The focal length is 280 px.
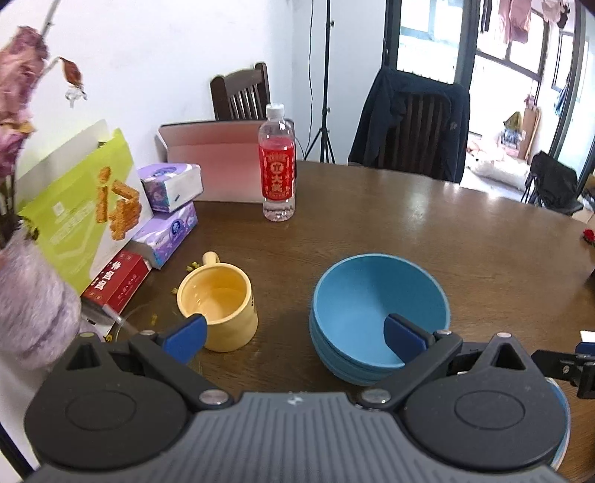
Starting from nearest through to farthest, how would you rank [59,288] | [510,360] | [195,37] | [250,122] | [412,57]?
[510,360]
[59,288]
[250,122]
[195,37]
[412,57]

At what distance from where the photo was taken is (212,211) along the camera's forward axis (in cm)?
58.5

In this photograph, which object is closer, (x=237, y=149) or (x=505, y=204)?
(x=237, y=149)

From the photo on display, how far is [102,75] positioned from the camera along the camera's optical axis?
33.2cm

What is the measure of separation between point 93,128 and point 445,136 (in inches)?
54.37

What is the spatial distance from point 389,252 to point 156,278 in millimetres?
425

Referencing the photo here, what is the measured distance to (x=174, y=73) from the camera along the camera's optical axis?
1.744 feet

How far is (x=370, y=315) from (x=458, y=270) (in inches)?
9.50

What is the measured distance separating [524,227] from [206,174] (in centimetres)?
83.7

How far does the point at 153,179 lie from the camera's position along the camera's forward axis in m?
0.422

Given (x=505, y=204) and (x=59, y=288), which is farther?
(x=505, y=204)

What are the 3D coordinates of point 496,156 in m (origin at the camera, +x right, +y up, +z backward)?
(2.460, 1.140, -2.637)

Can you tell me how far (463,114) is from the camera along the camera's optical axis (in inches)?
41.59

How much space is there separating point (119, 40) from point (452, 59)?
224.5cm

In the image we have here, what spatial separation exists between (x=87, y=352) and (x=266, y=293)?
1.186 ft

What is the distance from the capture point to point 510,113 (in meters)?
2.702

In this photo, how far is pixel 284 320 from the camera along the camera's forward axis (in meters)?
0.396

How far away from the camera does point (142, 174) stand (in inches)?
17.67

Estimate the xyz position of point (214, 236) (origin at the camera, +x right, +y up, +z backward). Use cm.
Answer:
(-15.9, 2.3, -52.7)

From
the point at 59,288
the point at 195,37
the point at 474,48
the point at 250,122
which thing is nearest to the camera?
the point at 59,288

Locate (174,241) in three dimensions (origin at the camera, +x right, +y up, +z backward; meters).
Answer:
(-0.226, 0.014, -0.483)

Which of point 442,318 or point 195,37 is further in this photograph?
point 195,37

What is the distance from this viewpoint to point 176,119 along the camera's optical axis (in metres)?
0.598
